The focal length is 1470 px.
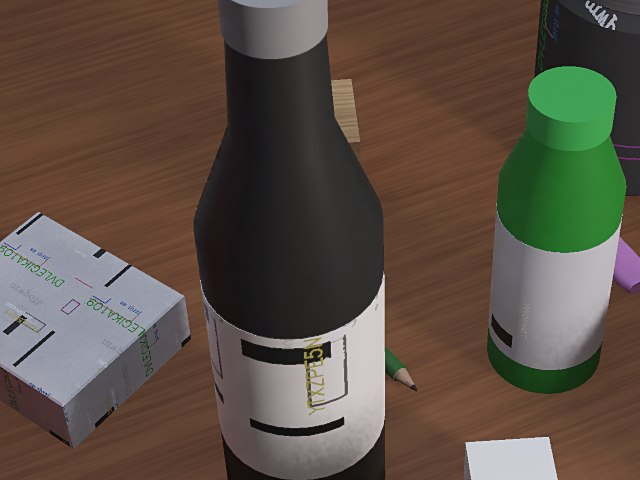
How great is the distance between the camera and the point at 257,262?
44.0 centimetres

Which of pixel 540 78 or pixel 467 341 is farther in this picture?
pixel 467 341

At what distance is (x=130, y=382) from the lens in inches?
23.10

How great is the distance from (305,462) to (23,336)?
0.458 feet

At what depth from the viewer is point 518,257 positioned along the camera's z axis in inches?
21.21

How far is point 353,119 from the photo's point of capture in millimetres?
641

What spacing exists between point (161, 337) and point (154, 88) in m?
0.18

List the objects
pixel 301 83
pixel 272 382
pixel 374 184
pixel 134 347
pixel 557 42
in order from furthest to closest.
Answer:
pixel 374 184 → pixel 557 42 → pixel 134 347 → pixel 272 382 → pixel 301 83

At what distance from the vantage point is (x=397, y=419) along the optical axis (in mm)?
579

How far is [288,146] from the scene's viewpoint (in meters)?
0.42

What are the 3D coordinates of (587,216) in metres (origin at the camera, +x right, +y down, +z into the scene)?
(0.094, -0.008, 0.517)

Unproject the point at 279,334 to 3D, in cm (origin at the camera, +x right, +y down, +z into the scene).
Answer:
(-1.3, 2.9, 45.7)

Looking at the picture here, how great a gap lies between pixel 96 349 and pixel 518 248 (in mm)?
168

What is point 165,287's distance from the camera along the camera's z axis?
59.5 centimetres

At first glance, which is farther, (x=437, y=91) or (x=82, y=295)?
(x=437, y=91)

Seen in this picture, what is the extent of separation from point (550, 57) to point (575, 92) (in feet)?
0.43

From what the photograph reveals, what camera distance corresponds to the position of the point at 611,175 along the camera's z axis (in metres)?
0.52
